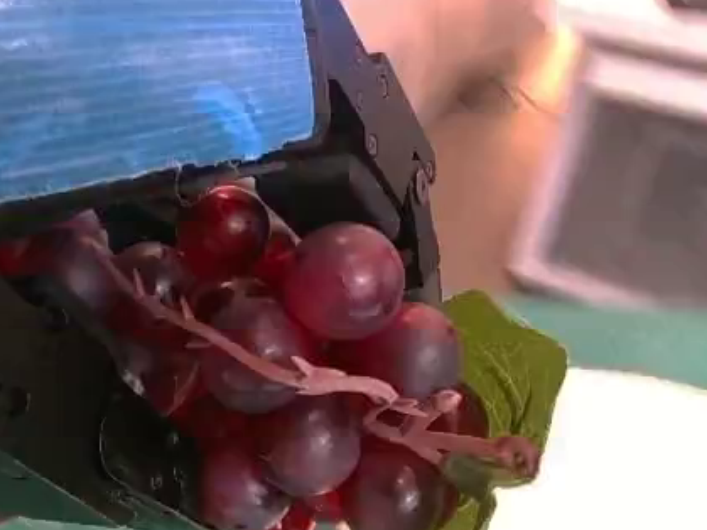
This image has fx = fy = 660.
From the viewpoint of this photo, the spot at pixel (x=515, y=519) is 323 mm away.
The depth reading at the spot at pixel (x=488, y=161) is 2296 mm.
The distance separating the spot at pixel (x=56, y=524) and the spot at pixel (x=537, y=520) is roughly 227 mm.
